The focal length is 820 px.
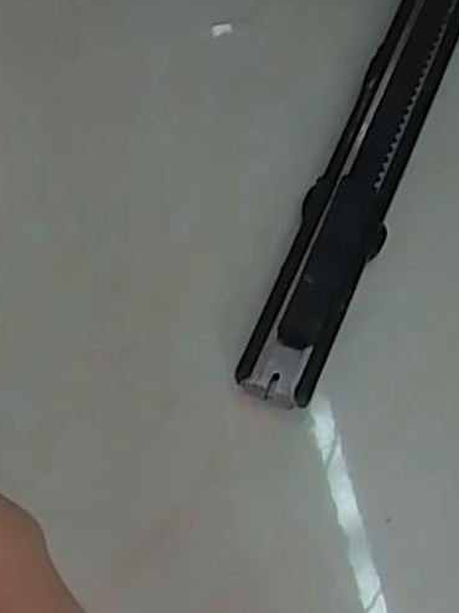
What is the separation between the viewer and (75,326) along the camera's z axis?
0.170 meters

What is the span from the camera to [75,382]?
16.5 centimetres

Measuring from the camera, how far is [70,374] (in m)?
0.165

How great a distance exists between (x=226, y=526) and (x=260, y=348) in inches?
1.35

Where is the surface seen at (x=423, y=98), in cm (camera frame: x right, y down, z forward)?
(4.1, -4.4, 17.7)

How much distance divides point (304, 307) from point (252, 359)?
0.014m

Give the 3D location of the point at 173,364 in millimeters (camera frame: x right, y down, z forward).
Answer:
(-11, 12, 165)

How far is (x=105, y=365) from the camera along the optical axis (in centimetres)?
16.7

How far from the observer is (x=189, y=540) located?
0.151 m

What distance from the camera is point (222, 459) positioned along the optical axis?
6.17 inches

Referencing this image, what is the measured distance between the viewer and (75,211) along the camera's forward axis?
0.576ft

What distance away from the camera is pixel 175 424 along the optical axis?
0.528 ft

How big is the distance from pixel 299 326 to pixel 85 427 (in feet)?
0.154

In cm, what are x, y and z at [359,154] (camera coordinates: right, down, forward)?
(2.7, -3.1, 17.1)

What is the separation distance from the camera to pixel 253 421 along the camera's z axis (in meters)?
0.158
